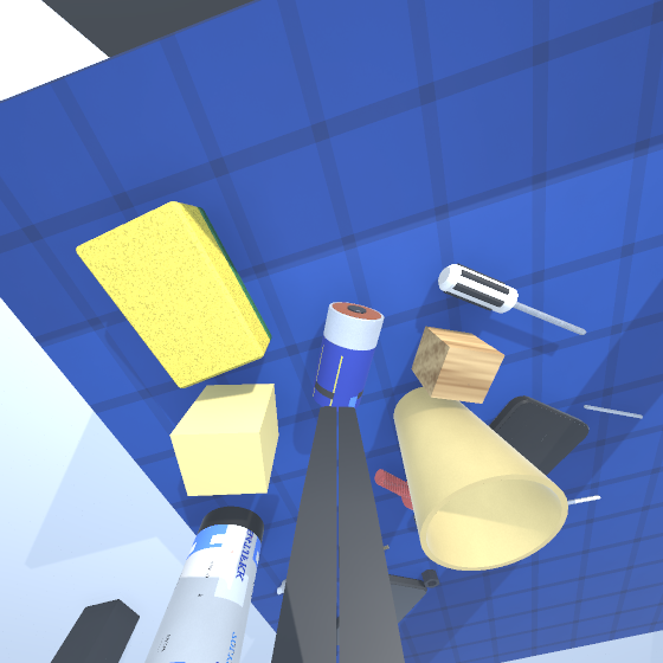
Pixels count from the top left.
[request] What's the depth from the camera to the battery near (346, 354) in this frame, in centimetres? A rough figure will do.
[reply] 14 centimetres
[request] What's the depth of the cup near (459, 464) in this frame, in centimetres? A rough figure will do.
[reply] 12 centimetres
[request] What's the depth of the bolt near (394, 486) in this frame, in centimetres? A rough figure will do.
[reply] 20 centimetres
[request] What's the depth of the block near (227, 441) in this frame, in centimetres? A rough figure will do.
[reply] 14 centimetres
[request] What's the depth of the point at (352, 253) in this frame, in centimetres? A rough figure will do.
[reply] 15 centimetres
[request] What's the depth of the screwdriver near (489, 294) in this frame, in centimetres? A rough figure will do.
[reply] 15 centimetres
